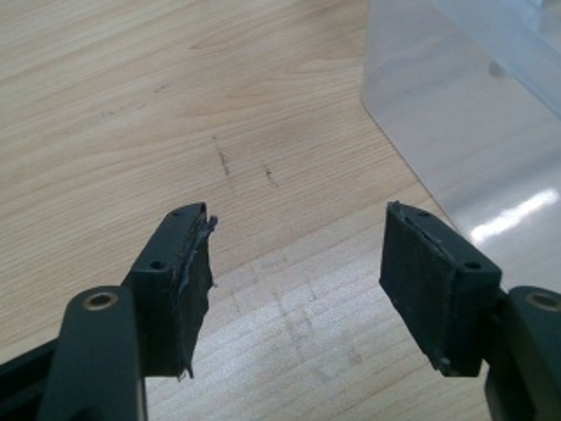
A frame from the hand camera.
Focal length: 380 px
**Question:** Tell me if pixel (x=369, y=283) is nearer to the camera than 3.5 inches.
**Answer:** No.

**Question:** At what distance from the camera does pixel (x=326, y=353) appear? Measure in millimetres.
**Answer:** Around 165 millimetres.

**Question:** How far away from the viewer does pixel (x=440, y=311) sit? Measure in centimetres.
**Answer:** Around 7.8 centimetres.

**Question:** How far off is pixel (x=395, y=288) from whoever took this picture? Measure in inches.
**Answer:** Around 3.9 inches.

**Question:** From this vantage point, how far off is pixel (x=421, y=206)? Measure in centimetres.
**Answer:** Around 19.1 centimetres.

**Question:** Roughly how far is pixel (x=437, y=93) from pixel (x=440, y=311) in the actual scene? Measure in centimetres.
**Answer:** Around 10.7 centimetres.

